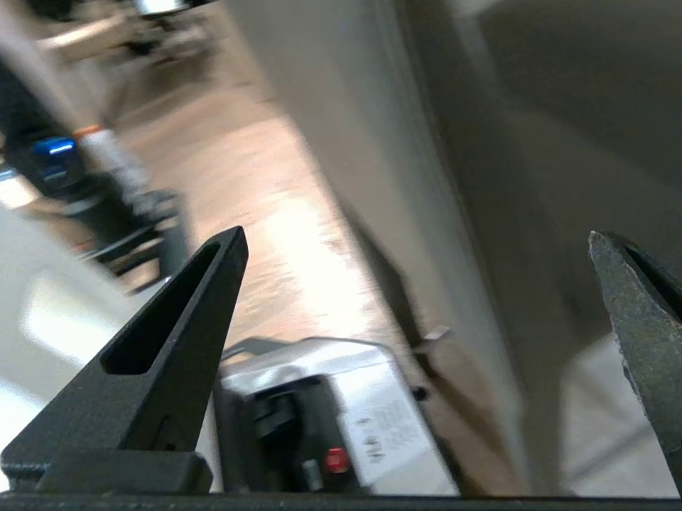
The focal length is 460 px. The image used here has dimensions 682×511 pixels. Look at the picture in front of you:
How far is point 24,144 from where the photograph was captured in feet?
1.836

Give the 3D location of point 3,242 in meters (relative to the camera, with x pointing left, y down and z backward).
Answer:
(0.220, -0.008, -0.320)

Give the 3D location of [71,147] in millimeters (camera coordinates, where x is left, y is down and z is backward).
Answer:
(321, -130, -579)

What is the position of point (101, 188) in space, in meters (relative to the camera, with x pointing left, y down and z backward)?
(0.303, -0.086, -0.615)

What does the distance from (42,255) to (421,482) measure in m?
0.445

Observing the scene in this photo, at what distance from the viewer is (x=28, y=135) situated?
56.1cm

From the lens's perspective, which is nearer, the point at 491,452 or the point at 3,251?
the point at 3,251

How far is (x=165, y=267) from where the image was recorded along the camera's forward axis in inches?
24.80

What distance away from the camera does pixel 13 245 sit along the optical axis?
1.071ft

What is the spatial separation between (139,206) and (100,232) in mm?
61

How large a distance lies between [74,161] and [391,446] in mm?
521

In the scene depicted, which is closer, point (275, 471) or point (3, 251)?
point (3, 251)

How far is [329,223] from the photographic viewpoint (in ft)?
4.046

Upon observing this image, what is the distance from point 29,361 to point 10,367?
1.2 centimetres

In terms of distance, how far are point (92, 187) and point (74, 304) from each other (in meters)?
0.312

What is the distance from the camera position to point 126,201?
0.643 m

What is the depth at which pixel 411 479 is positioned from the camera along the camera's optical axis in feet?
1.747

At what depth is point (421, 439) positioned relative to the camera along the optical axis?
56.0 centimetres

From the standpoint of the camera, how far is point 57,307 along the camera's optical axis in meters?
0.332

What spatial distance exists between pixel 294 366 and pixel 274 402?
2.29 inches
